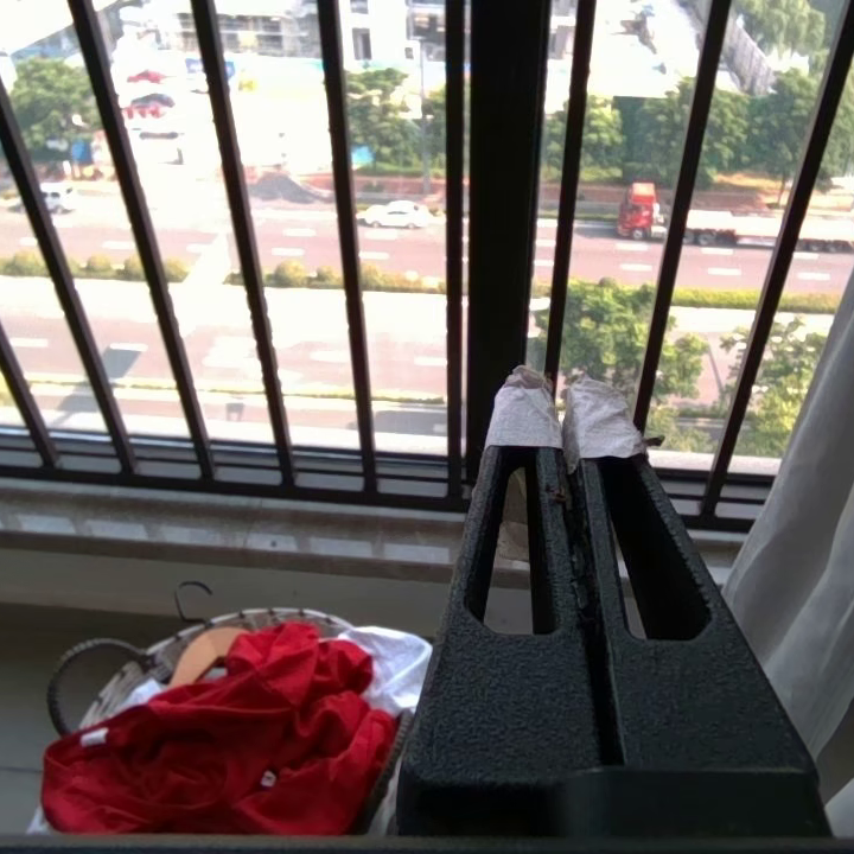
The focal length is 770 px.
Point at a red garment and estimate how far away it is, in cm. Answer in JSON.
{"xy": [281, 719], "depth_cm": 71.1}
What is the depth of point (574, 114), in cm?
81.1
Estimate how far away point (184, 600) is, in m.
1.318
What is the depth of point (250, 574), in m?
1.243
